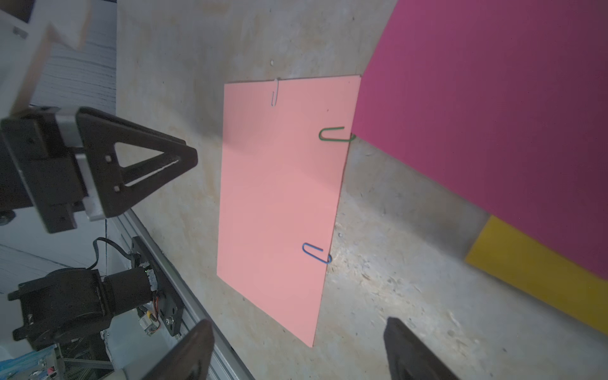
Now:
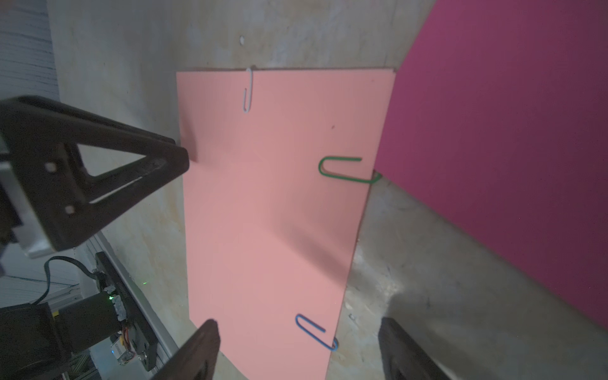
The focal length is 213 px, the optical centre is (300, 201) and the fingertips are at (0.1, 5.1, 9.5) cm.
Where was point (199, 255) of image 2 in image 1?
[229, 217]
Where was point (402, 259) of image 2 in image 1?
[369, 187]
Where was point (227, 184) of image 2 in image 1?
[256, 157]
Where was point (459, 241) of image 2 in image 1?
[398, 169]
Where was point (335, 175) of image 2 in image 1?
[329, 139]
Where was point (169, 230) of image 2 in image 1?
[205, 203]
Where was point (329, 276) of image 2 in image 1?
[325, 209]
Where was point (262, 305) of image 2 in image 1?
[277, 243]
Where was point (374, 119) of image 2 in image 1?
[351, 103]
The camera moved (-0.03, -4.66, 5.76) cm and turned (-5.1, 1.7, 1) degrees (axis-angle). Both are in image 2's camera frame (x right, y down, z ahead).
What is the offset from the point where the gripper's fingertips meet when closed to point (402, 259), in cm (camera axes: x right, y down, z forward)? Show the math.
Same point in image 1: (369, 187)
Lens distortion: small
With the camera's turn undone = (369, 187) rotated by (5.1, -1.7, -1) degrees = (362, 167)
Shift in y = 167 - 259 = -92 px
Pixels from centre = 167 - 201 = -34 px
Depth = (focal length * move down - pixels from centre * move ahead) / shift = (213 * (-4.66) - (-34) * 5.76) / (-92) = (-992.58 - (-195.84)) / (-92) = -796.74 / (-92) = 8.7 cm
Right of the camera ~ 4.2 cm
Down from the camera ~ 2.2 cm
Offset = (right, down, depth) - fingertips = (4.2, 2.2, 8.7) - (0.1, 5.1, 9.5) = (4.1, -2.9, -0.8) cm
Would closing now pinch that exact spot? no
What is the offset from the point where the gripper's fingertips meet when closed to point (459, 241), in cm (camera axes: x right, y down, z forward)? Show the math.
Same point in image 1: (398, 169)
Lens distortion: small
With the camera's turn undone = (398, 169) rotated by (5.1, -1.7, -1) degrees = (391, 148)
Shift in y = 148 - 241 = -93 px
Pixels from centre = 148 - 201 = -53 px
Depth = (focal length * move down - pixels from centre * move ahead) / shift = (213 * (-4.66) - (-53) * 5.76) / (-93) = (-992.58 - (-305.28)) / (-93) = -687.3 / (-93) = 7.4 cm
Right of the camera = (x - centre x) * depth / focal length = (459 - 300) * 7.4 / 213 = 5.5 cm
Down from the camera = (y - centre y) * depth / focal length = (241 - 201) * 7.4 / 213 = 1.4 cm
Offset = (right, down, depth) - fingertips = (5.5, 1.4, 7.4) - (0.1, 5.1, 9.5) = (5.4, -3.7, -2.1) cm
Would closing now pinch that exact spot? no
